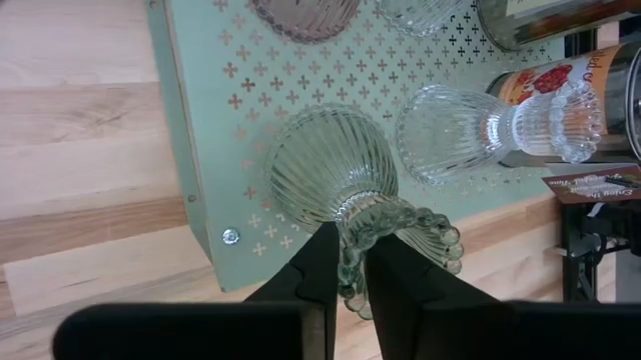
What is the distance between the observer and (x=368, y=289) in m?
0.10

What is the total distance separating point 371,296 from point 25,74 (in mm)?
304

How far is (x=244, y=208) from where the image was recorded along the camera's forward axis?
0.593 ft

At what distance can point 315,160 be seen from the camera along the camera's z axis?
0.460 ft

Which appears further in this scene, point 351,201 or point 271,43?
point 271,43

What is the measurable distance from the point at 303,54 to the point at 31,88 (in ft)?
0.72

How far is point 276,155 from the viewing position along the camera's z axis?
14.7 cm

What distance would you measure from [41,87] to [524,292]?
701 mm

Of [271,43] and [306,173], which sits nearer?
[306,173]

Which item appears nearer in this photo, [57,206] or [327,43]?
[327,43]

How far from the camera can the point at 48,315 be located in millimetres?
258

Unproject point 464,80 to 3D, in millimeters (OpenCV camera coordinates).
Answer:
(106, -76, 241)

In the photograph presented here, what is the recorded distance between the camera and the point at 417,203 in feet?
0.78

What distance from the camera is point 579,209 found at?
1.880ft

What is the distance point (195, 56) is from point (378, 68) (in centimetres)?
11.1

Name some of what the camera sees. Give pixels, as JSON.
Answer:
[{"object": "greenish glass holder", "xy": [326, 176]}]

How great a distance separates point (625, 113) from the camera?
0.18m

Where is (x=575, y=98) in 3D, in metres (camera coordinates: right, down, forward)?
(0.129, -0.043, 0.164)
